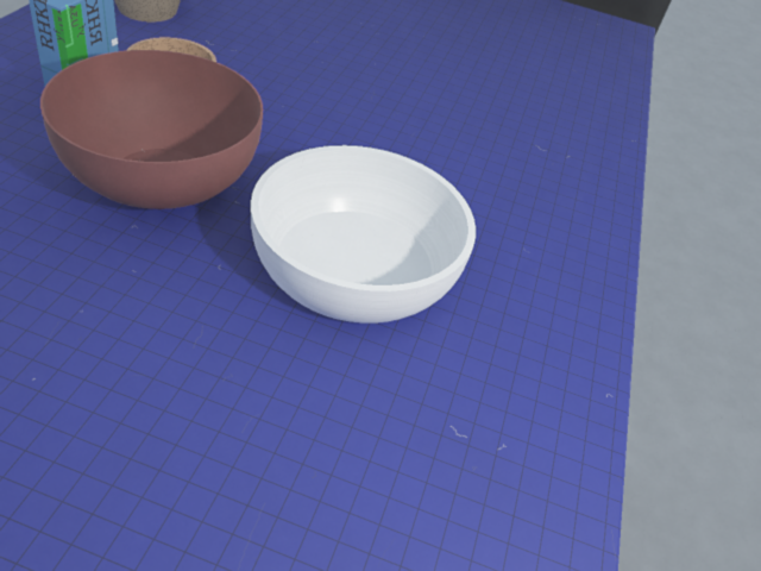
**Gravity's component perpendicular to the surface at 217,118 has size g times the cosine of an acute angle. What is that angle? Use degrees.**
56

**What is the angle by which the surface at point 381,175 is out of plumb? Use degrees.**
10

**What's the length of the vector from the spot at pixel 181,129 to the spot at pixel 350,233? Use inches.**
6.1

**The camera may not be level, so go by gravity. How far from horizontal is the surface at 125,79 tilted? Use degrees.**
78

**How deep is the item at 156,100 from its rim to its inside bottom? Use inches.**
2.4

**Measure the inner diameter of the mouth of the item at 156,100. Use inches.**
5.3

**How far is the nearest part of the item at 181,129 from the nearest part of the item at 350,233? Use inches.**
0.6

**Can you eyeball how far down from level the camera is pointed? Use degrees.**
44

